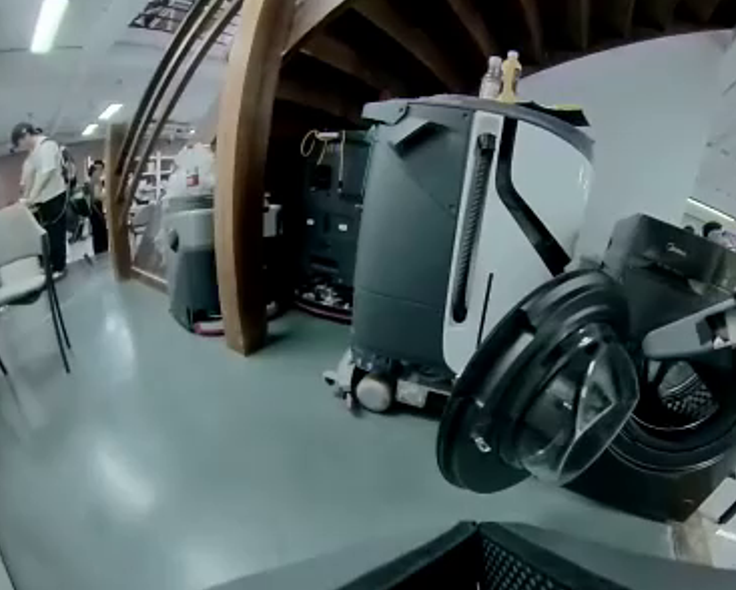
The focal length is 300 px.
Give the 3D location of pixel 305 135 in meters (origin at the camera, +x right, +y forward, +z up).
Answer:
(-0.357, 1.678, 0.844)

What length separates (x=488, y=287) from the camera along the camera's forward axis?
83.0cm

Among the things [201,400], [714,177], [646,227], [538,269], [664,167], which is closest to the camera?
[646,227]

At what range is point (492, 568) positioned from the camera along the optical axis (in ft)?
0.219

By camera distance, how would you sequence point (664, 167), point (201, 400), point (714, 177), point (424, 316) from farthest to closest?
point (714, 177)
point (664, 167)
point (201, 400)
point (424, 316)

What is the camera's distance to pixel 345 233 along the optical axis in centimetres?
172.9

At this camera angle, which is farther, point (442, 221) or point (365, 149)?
point (365, 149)

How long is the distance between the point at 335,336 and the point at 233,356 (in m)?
0.516

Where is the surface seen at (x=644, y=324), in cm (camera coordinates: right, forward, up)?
(62.1, 50.9, -3.0)

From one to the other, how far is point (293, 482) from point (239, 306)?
0.816m

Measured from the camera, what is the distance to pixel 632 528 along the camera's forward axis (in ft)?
1.671

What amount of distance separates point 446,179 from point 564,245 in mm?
382

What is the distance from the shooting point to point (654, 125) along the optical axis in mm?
1312

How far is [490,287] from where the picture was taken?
828 mm

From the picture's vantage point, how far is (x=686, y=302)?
1.452ft

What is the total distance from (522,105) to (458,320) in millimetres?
672

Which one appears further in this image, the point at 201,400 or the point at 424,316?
the point at 201,400

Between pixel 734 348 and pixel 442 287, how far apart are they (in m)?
0.770

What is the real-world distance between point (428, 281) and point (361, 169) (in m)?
0.927

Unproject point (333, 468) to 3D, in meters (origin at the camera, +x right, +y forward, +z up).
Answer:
(-0.134, 0.873, -0.525)

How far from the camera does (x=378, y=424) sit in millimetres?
1048

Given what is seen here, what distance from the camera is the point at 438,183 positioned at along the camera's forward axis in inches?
32.81
